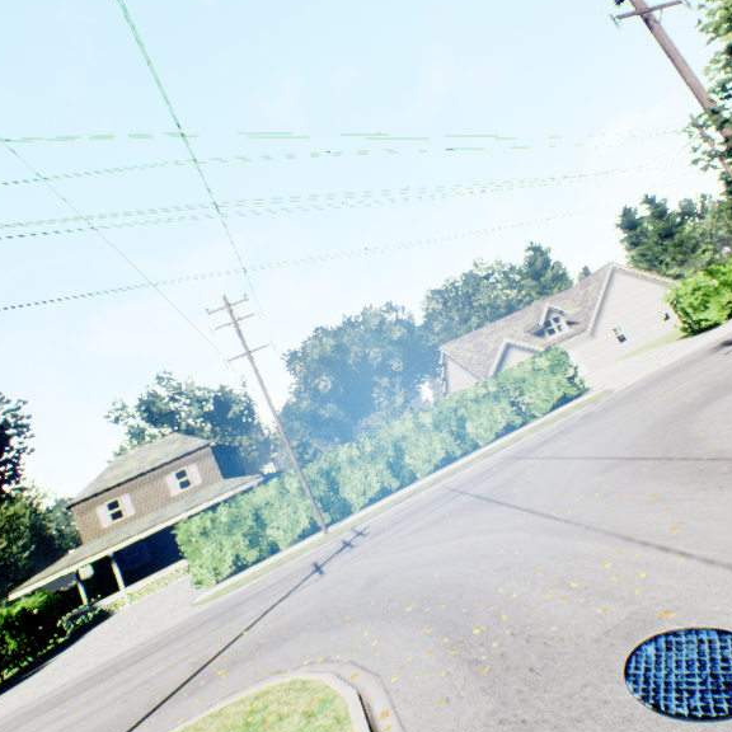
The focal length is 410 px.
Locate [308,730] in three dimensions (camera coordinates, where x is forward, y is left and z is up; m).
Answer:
(5.04, 0.72, -4.57)

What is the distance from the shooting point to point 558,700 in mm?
3836

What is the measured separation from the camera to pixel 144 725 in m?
7.73

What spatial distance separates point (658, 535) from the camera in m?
5.74

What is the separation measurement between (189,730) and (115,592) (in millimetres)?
28219

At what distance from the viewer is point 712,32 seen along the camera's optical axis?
683 centimetres

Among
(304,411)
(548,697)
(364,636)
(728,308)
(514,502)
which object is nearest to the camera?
(548,697)

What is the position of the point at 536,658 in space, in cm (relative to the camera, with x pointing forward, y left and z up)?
(453, -194, -332)

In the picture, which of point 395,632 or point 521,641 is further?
point 395,632

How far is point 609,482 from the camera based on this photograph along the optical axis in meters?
8.53

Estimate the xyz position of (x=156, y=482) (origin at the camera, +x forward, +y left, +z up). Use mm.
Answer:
(30433, 15578, -8721)

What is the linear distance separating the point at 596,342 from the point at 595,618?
113ft

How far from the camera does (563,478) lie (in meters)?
10.2

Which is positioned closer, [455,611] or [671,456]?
[455,611]

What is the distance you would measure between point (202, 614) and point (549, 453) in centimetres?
1325

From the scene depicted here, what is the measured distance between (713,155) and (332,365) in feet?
205

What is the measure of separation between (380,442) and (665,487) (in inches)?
563

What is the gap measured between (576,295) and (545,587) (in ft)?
128

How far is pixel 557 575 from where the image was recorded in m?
5.99

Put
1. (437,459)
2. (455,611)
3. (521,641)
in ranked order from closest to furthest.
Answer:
(521,641), (455,611), (437,459)

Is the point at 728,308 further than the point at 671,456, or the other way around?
the point at 728,308

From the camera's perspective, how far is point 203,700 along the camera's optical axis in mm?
7520

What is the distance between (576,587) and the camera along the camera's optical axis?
215 inches
